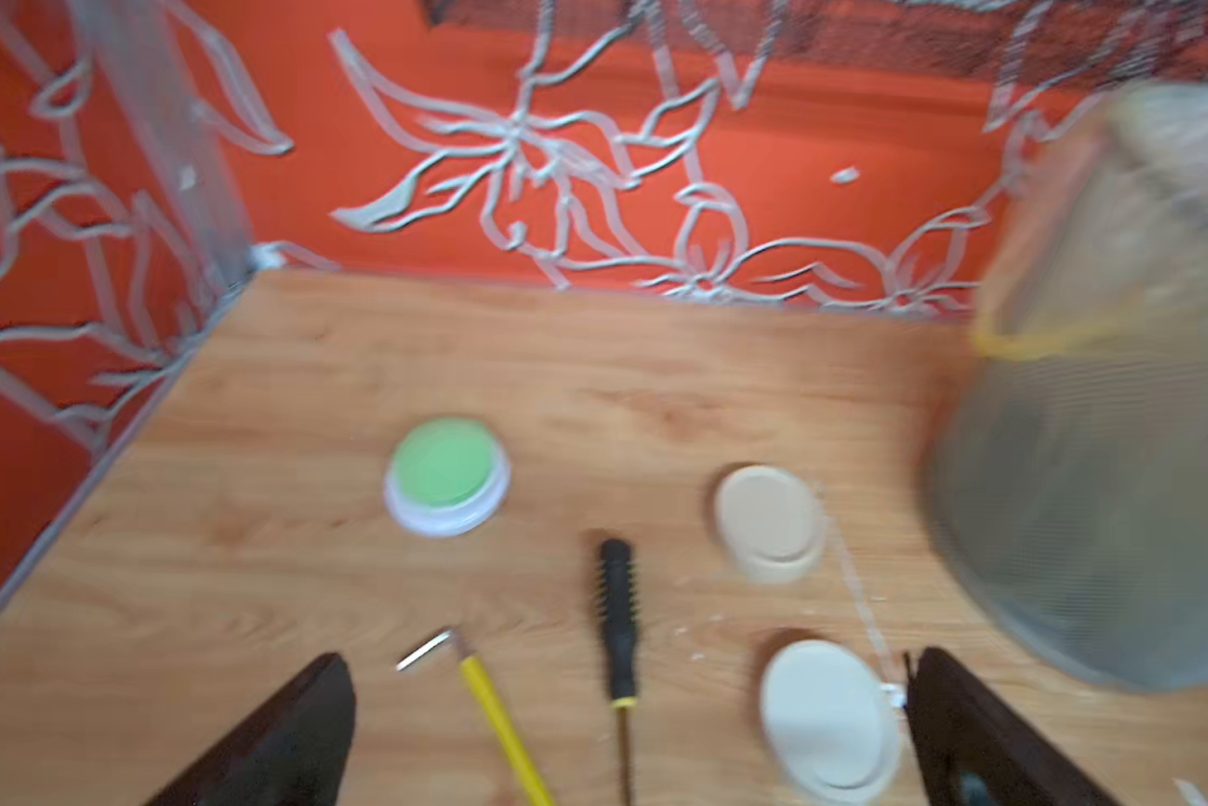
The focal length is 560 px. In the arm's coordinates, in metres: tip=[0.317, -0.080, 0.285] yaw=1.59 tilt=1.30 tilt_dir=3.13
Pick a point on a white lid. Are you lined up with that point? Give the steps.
White lid: at (827, 713)
Spot straight below the gripper: below the picture
Offset right in the picture ≈ 0.146 m
Offset up in the picture ≈ 0.076 m
Picture right, in the arm's axes = (cos(yaw), sin(yaw)) = (cos(1.59), sin(1.59)) = (-0.019, 1.000)
Picture up, in the arm's axes = (-sin(yaw), cos(yaw)) = (-1.000, -0.019)
Move = offset right · picture right + offset up · picture up = 0.146 · (-0.019, 1.000) + 0.076 · (-1.000, -0.019) = (-0.079, 0.145) m
Target = tip + move = (0.317, -0.080) + (-0.079, 0.145) = (0.238, 0.065) m
Length of the move = √((-0.079)² + 0.145²) = 0.165 m
Lined up (within 0.02 m)? 0.165 ≥ 0.02, so no
